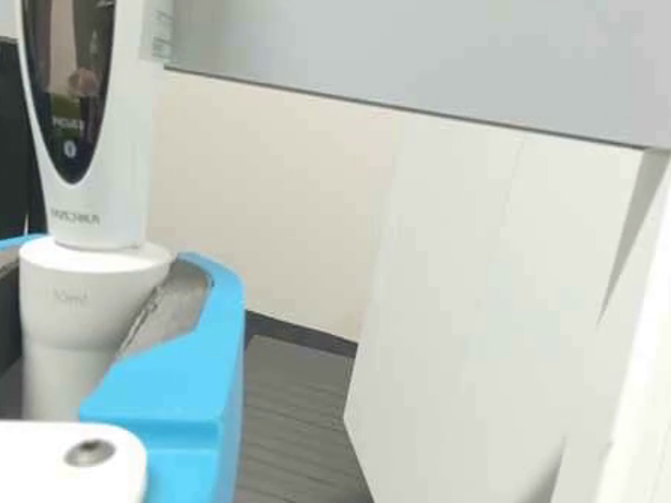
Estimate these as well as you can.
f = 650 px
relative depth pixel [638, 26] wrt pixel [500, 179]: -6.6 in.
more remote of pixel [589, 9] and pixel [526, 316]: Pixel [526, 316].
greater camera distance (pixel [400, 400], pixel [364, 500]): Pixel [364, 500].
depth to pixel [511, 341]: 11.8 in.
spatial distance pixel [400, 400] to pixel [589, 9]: 12.0 in.
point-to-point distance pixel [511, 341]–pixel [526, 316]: 0.7 in.
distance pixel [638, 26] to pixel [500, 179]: 6.6 in.
